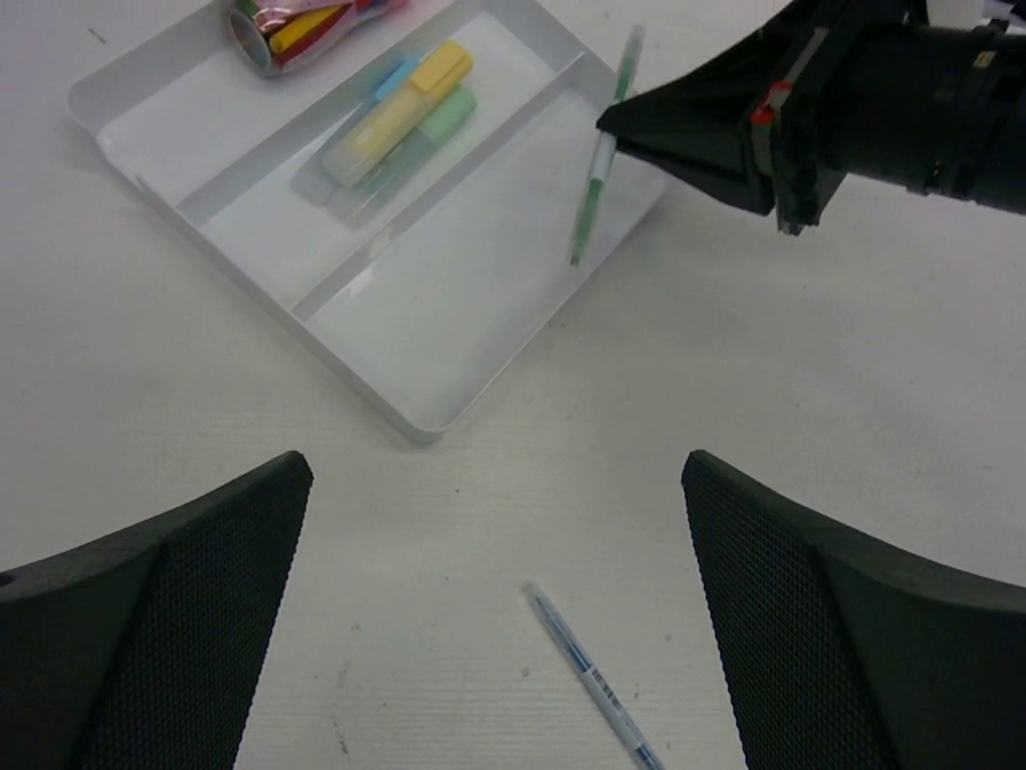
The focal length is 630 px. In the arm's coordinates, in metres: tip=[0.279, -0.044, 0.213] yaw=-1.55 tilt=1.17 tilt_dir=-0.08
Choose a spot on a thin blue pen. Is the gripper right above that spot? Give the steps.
Thin blue pen: pixel (597, 685)
Going straight down, the gripper lands at: (415, 549)
Gap right in the picture ≈ 0.100 m
Gap up in the picture ≈ -0.069 m
Picture right, in the arm's axes = (cos(yaw), sin(yaw)) = (cos(-1.55), sin(-1.55)) = (0.021, -1.000)
Picture up, in the arm's axes = (-sin(yaw), cos(yaw)) = (1.000, 0.021)
Move = gap right * picture right + gap up * picture up = 0.100 * (0.021, -1.000) + (-0.069) * (1.000, 0.021) = (-0.067, -0.101) m
New position = tip + move = (0.279, -0.044) + (-0.067, -0.101) = (0.212, -0.145) m
Distance to move = sqrt((-0.067)^2 + (-0.101)^2) = 0.121 m
Lined up (within 0.02 m)? 0.121 >= 0.02, so no
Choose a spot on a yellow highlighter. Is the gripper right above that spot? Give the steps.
Yellow highlighter: pixel (443, 71)
Going straight down, the gripper lands at: (415, 549)
Gap right in the picture ≈ -0.003 m
Gap up in the picture ≈ 0.274 m
Picture right, in the arm's axes = (cos(yaw), sin(yaw)) = (cos(-1.55), sin(-1.55)) = (0.021, -1.000)
Picture up, in the arm's axes = (-sin(yaw), cos(yaw)) = (1.000, 0.021)
Move = gap right * picture right + gap up * picture up = -0.003 * (0.021, -1.000) + 0.274 * (1.000, 0.021) = (0.274, 0.009) m
New position = tip + move = (0.279, -0.044) + (0.274, 0.009) = (0.553, -0.035) m
Distance to move = sqrt(0.274^2 + 0.009^2) = 0.274 m
Lined up (within 0.02 m)? 0.274 >= 0.02, so no
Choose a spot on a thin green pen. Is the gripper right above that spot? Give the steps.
Thin green pen: pixel (603, 145)
Going straight down, the gripper lands at: (415, 549)
Gap right in the picture ≈ 0.070 m
Gap up in the picture ≈ 0.185 m
Picture right, in the arm's axes = (cos(yaw), sin(yaw)) = (cos(-1.55), sin(-1.55)) = (0.021, -1.000)
Picture up, in the arm's axes = (-sin(yaw), cos(yaw)) = (1.000, 0.021)
Move = gap right * picture right + gap up * picture up = 0.070 * (0.021, -1.000) + 0.185 * (1.000, 0.021) = (0.186, -0.066) m
New position = tip + move = (0.279, -0.044) + (0.186, -0.066) = (0.465, -0.110) m
Distance to move = sqrt(0.186^2 + (-0.066)^2) = 0.197 m
Lined up (within 0.02 m)? 0.197 >= 0.02, so no
